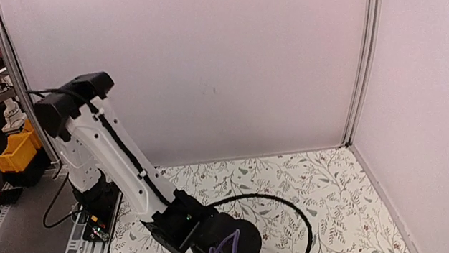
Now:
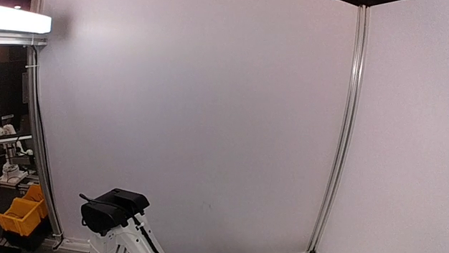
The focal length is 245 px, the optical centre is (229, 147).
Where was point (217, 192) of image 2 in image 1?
[221, 71]
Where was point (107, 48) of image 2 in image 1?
out of view
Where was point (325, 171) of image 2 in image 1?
[355, 37]
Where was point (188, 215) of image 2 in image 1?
[190, 106]
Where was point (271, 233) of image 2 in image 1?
[296, 120]
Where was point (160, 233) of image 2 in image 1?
[161, 133]
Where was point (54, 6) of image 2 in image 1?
out of view
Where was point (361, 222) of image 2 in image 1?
[409, 98]
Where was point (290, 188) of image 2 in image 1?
[314, 59]
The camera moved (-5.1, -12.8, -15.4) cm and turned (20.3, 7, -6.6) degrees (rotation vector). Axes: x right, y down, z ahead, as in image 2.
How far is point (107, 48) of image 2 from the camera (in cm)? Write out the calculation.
Match in image 1: out of view, so can't triangulate
Depth by eye ≈ 60.0 cm
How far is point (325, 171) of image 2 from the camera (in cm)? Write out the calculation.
Match in image 1: (355, 37)
Lens distortion: too large to triangulate
Depth by eye ≈ 83.0 cm
